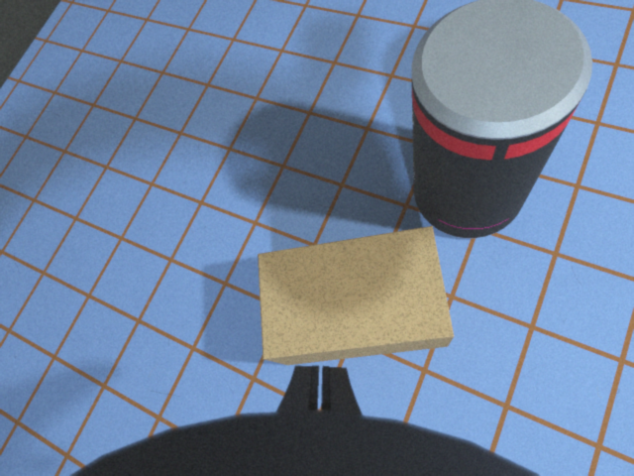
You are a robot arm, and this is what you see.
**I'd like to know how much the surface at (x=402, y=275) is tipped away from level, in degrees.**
0

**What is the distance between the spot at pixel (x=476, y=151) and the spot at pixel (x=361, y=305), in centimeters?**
9.3

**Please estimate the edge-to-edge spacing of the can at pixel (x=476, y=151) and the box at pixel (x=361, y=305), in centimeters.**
1.4

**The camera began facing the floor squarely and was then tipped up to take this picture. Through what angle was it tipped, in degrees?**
23

